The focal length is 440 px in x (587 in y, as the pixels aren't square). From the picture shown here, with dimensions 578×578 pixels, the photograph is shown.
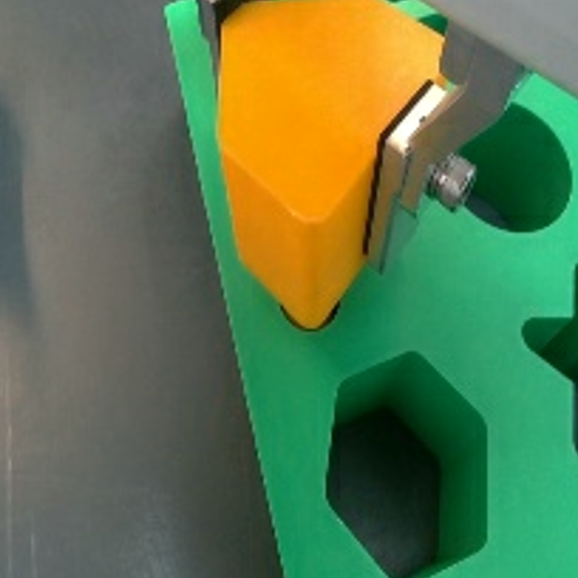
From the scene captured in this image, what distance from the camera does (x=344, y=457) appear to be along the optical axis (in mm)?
184

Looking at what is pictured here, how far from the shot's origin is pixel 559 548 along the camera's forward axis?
0.127 m

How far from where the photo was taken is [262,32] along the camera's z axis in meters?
0.128

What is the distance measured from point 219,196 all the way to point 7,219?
12.8 cm

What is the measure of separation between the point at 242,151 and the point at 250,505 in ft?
0.368

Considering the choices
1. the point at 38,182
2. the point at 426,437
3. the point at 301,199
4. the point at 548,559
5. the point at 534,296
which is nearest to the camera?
the point at 301,199

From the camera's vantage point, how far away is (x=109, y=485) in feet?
0.586

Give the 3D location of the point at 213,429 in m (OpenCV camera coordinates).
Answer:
(-0.031, 0.044, 0.187)

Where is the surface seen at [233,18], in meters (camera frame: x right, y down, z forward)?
(-0.017, -0.062, 0.132)

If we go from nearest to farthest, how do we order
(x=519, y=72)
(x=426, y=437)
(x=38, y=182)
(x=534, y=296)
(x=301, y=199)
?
1. (x=519, y=72)
2. (x=301, y=199)
3. (x=534, y=296)
4. (x=426, y=437)
5. (x=38, y=182)

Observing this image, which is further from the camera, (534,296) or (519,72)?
(534,296)

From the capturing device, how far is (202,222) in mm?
222

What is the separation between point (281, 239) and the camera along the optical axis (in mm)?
114

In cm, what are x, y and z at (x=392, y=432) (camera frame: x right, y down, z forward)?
(4.3, 4.5, 18.8)

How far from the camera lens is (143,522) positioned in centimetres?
17.4

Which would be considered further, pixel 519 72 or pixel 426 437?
pixel 426 437

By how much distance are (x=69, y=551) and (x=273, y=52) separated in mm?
156

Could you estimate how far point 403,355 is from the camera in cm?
14.9

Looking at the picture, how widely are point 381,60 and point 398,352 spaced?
70 millimetres

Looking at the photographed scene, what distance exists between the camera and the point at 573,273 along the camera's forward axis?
159 mm

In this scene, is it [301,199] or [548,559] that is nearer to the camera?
[301,199]

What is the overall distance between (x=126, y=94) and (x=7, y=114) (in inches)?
2.64

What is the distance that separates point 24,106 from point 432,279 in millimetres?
236
